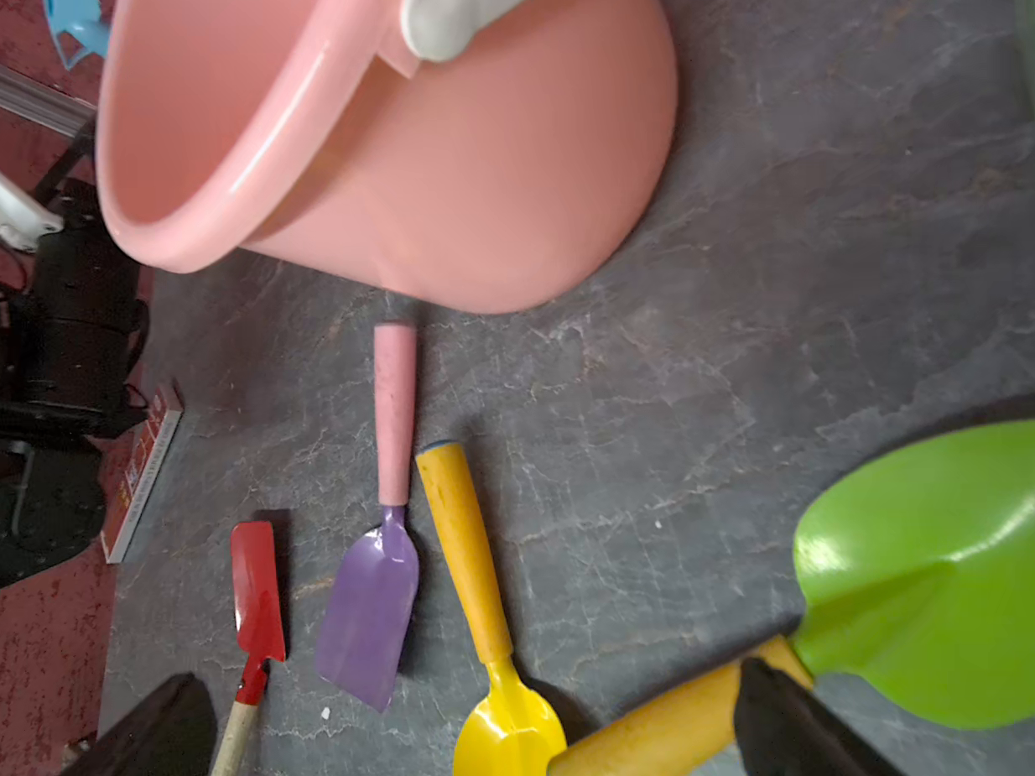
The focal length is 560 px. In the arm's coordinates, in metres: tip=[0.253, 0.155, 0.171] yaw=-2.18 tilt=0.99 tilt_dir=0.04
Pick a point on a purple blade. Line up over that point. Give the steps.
Purple blade: at (373, 589)
Spot straight below the gripper: (766, 623)
Offset right in the picture: about -0.217 m
Offset up in the picture: about 0.002 m
Picture right, in the arm's axes = (cos(yaw), sin(yaw)) = (cos(-2.18), sin(-2.18)) = (-0.572, -0.820)
Picture up, in the arm's axes = (-sin(yaw), cos(yaw)) = (0.820, -0.572)
Move = offset right * picture right + offset up * picture up = -0.217 * (-0.572, -0.820) + 0.002 * (0.820, -0.572) = (0.126, 0.177) m
New position = tip + move = (0.253, 0.155) + (0.126, 0.177) = (0.379, 0.332) m
Length of the move = sqrt(0.126^2 + 0.177^2) = 0.217 m
Lined up to begin with (within 0.02 m)? 0.217 >= 0.02, so no
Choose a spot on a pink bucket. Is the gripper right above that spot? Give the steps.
Pink bucket: at (457, 183)
Spot straight below the gripper: (766, 623)
Offset right in the picture: about -0.044 m
Offset up in the picture: about 0.133 m
Picture right, in the arm's axes = (cos(yaw), sin(yaw)) = (cos(-2.18), sin(-2.18)) = (-0.572, -0.820)
Picture up, in the arm's axes = (-sin(yaw), cos(yaw)) = (0.820, -0.572)
Move = offset right * picture right + offset up * picture up = -0.044 * (-0.572, -0.820) + 0.133 * (0.820, -0.572) = (0.134, -0.040) m
New position = tip + move = (0.253, 0.155) + (0.134, -0.040) = (0.387, 0.115) m
Length of the move = sqrt(0.134^2 + (-0.040)^2) = 0.140 m
Lined up (within 0.02 m)? 0.140 >= 0.02, so no
